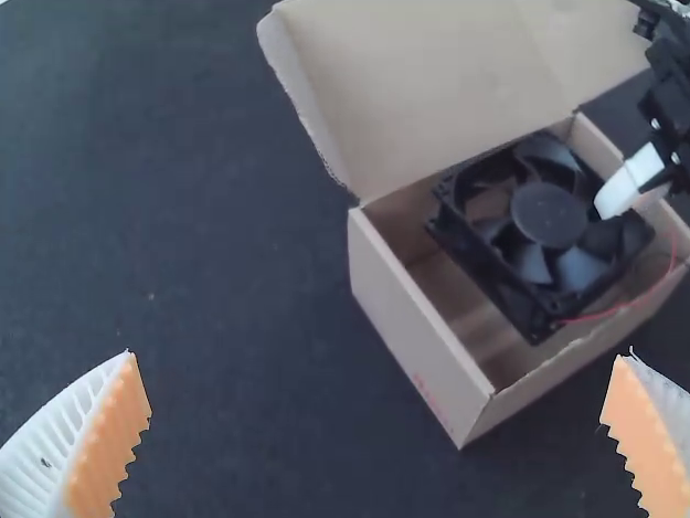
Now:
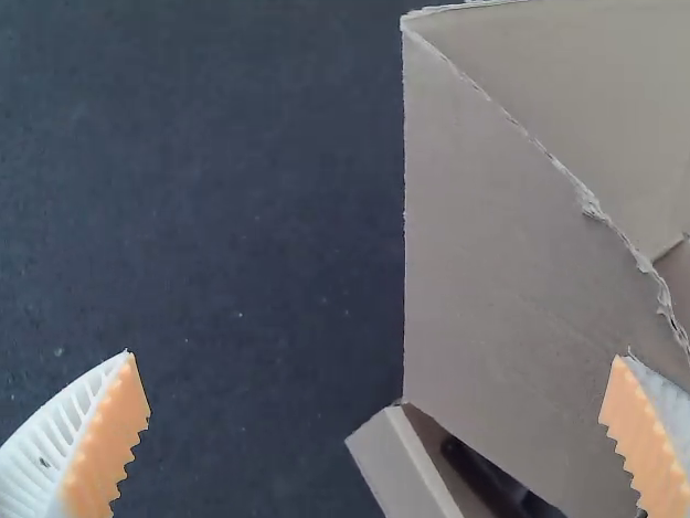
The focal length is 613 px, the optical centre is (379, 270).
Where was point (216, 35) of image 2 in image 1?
[228, 91]
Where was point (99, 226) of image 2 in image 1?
[171, 216]
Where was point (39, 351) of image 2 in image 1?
[136, 299]
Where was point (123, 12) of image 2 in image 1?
[158, 90]
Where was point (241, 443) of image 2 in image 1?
[288, 325]
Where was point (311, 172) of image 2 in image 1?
[310, 156]
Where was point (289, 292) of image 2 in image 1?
[308, 227]
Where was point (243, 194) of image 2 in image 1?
[266, 178]
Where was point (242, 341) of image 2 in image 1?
[280, 262]
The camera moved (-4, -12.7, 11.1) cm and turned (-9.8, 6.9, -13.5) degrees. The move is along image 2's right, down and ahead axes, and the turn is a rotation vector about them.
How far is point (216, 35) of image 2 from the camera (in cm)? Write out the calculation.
Match in image 1: (228, 91)
Lens distortion: too large to triangulate
Depth: about 33.6 cm
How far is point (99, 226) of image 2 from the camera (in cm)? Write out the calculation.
Match in image 1: (171, 216)
Lens distortion: too large to triangulate
Depth: about 27.7 cm
